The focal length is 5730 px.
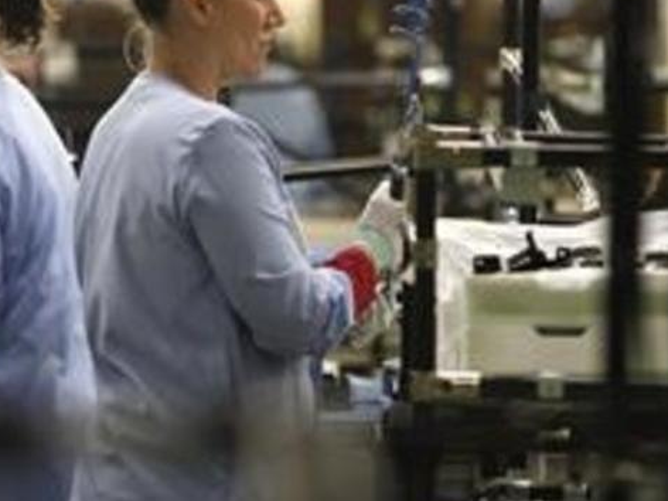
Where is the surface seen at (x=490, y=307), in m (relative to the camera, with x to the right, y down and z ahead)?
(0.24, 0.09, 8.67)

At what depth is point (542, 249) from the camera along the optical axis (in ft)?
30.1

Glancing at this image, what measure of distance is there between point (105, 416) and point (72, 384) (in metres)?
0.18

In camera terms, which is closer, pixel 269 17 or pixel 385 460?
pixel 385 460

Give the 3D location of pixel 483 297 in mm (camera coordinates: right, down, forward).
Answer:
(226, 72, 8675)

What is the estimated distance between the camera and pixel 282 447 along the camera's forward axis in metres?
4.36

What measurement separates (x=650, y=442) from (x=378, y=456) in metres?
0.79

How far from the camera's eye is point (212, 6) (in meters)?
8.19

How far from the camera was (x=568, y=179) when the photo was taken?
1247 cm

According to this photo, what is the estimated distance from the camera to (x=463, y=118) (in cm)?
2055

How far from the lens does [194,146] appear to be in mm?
7923

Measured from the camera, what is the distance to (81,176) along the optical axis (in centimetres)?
839

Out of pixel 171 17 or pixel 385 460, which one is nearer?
pixel 385 460

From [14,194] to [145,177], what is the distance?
24cm

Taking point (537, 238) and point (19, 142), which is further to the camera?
point (537, 238)

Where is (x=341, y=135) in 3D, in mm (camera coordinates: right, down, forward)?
(33, -486, 24176)

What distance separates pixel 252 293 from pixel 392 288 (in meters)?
1.71

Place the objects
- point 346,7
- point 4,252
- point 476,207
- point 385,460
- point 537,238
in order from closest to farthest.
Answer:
point 385,460, point 4,252, point 537,238, point 476,207, point 346,7

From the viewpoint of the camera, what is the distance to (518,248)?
9.25 meters

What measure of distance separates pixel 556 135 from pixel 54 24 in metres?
0.83

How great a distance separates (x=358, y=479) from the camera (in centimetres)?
486

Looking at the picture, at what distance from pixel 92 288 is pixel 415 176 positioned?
0.81m

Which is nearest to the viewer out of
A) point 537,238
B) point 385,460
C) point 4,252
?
point 385,460
